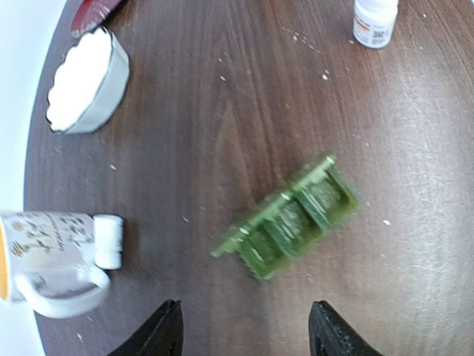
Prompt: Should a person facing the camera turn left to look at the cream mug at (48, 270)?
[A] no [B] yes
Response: [A] no

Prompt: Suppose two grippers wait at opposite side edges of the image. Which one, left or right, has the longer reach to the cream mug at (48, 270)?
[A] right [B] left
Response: [A] right

